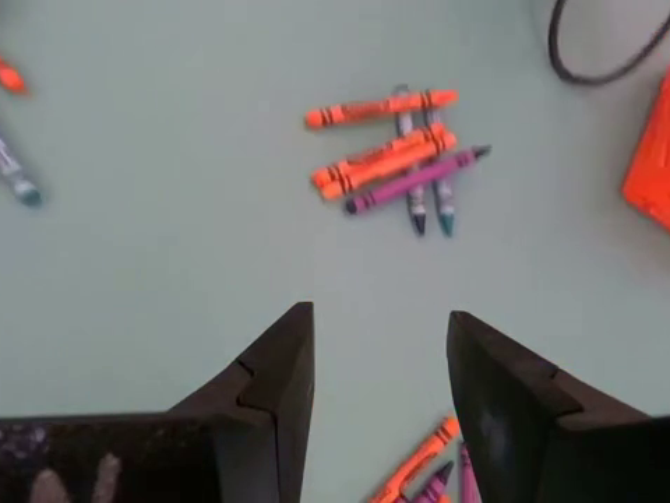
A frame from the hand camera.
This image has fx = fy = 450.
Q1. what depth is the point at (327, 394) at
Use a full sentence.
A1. Seen from the camera, the point at (327, 394) lies at a depth of 24.0 centimetres.

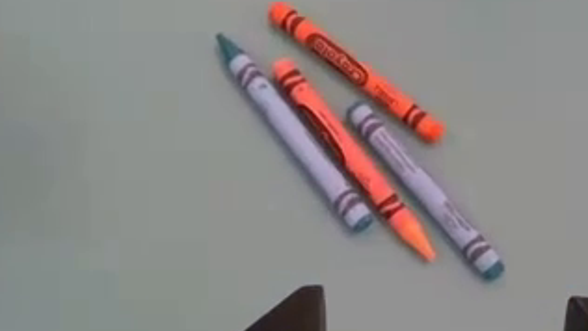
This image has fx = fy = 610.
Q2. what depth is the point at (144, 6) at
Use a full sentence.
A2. Seen from the camera, the point at (144, 6) lies at a depth of 24.1 centimetres.

